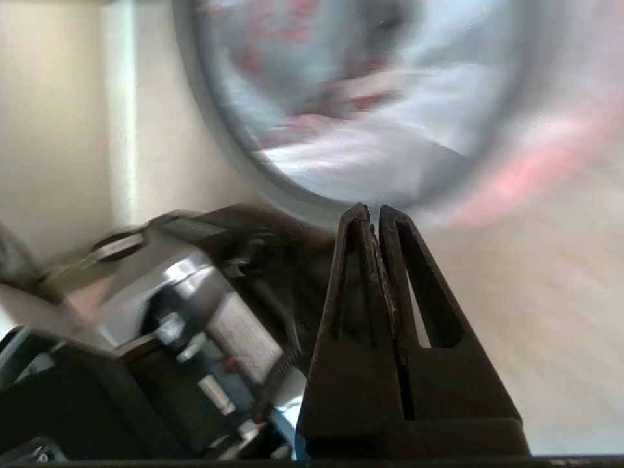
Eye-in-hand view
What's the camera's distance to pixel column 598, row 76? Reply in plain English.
The camera's distance to pixel column 598, row 76 comes out to 15.0 inches.
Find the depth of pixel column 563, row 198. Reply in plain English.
The photo places pixel column 563, row 198 at a depth of 17.4 inches.
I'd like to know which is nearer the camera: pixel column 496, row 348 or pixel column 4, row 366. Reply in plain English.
When pixel column 496, row 348 and pixel column 4, row 366 are compared by distance to the camera, the closer is pixel column 4, row 366.
